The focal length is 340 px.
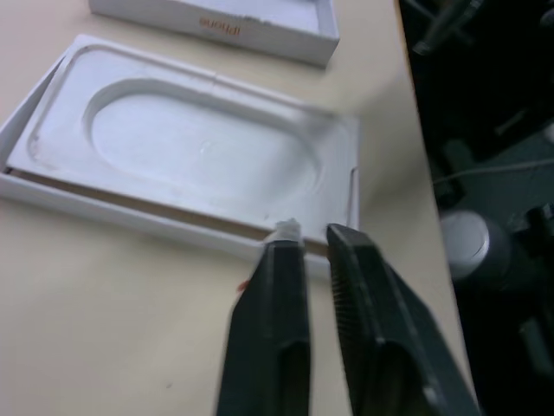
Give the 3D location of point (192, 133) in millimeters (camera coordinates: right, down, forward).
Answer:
(-49, -45, 200)

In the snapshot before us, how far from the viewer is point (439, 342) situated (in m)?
0.06

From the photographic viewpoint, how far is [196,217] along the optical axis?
0.576ft

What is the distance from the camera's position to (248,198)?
7.43 inches

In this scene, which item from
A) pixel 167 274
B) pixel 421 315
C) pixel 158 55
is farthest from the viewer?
pixel 158 55

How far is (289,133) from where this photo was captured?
0.22 m

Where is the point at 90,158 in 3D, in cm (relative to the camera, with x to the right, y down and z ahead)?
(-9.4, -2.6, 17.1)

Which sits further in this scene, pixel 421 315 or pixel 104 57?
pixel 104 57

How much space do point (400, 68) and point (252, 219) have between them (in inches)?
8.83

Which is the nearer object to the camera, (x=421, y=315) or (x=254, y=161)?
(x=421, y=315)

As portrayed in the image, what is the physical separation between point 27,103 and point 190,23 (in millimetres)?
128

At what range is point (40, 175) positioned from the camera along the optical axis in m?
0.16

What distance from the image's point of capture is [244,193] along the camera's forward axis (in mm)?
190

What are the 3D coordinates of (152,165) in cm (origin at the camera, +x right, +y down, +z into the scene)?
(-6.6, -2.4, 18.2)

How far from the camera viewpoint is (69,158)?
0.17 metres

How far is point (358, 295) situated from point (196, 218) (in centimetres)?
12.4

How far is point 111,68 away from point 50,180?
78 millimetres

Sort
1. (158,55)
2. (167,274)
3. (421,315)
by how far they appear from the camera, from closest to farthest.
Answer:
(421,315) < (167,274) < (158,55)

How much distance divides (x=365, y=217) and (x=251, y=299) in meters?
0.16

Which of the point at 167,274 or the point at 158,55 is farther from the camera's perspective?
the point at 158,55

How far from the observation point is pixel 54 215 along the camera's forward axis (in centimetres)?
16.3

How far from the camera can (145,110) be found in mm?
198

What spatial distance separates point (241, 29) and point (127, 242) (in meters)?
0.18
